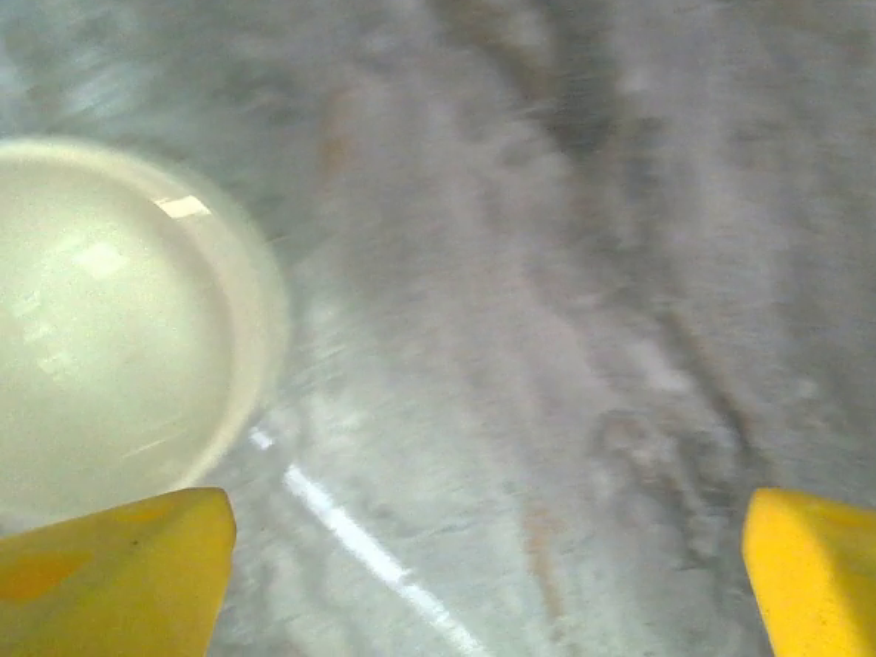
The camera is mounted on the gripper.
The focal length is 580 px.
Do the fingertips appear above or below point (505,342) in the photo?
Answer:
The fingertips appear below point (505,342) in the photo.
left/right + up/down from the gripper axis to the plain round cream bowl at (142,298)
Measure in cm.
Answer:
The gripper should go 14.3cm left and 2.9cm down.
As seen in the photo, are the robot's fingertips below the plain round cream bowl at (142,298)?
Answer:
Yes.
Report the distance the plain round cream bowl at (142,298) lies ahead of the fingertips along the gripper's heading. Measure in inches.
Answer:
5.7in more.
